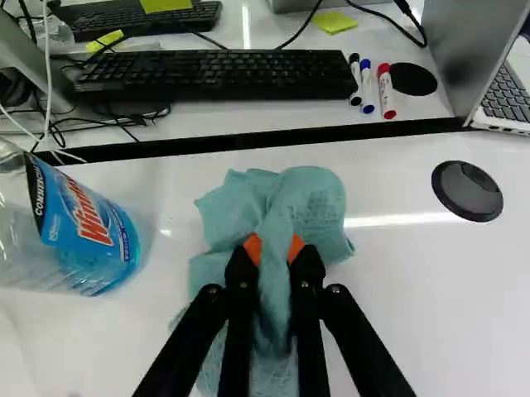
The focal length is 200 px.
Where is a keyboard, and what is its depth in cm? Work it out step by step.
Position in the image: (203, 74)
Opposite edges: (79, 77), (350, 73)
Size in the image = sqrt((350 - 79)**2 + (77 - 73)**2) = 271 px
Actual size ~ 42.3 cm
Distance from the camera = focal length * actual size / size in the image = 200 * 42.3 / 271 = 31.2 cm
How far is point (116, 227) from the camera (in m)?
0.196
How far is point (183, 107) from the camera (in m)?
0.317
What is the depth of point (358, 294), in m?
0.205
